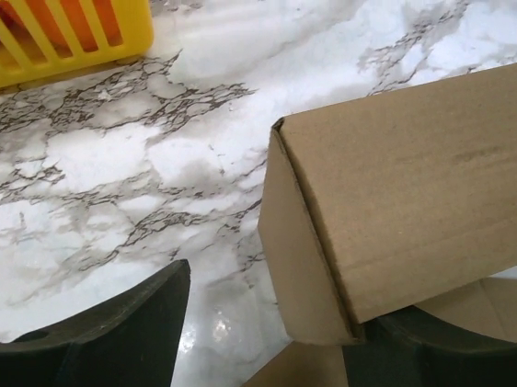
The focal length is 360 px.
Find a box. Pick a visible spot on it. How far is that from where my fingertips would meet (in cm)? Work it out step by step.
Where the fingertips would meet: pixel (260, 270), depth ≈ 14.9 cm
Box: pixel (405, 195), depth ≈ 9.0 cm
Forward = object depth - fingertip depth = 9.0 - 14.9 = -5.9 cm
Right of the fingertips ≈ 3.9 cm
Down from the fingertips ≈ -2.6 cm
Distance = √(forward² + right² + down²) = √((-5.9)² + 3.9² + (-2.6)²) = 7.5 cm
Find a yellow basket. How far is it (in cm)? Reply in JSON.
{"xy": [27, 55], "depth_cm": 19.5}
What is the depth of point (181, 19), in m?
0.24
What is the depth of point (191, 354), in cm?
17.3
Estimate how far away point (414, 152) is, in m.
0.09
